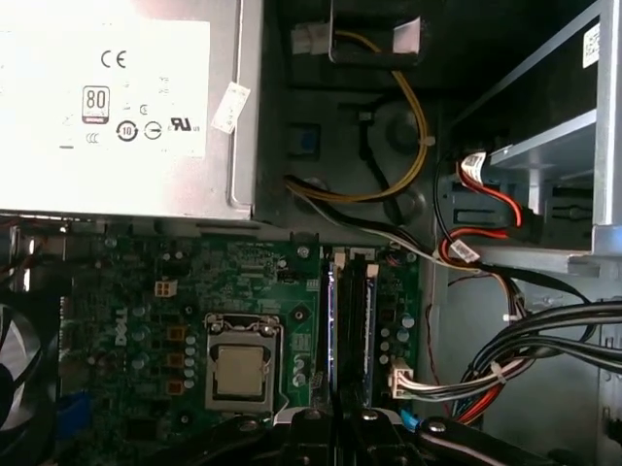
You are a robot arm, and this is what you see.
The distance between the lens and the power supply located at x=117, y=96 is 12.0 centimetres.
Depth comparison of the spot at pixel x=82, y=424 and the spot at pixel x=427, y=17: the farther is the spot at pixel x=82, y=424.
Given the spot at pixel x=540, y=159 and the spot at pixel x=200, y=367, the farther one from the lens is the spot at pixel x=200, y=367.
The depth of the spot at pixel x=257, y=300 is 26.2 centimetres.
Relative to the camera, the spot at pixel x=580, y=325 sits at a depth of 18.7 centimetres.
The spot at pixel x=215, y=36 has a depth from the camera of 12.0 centimetres.
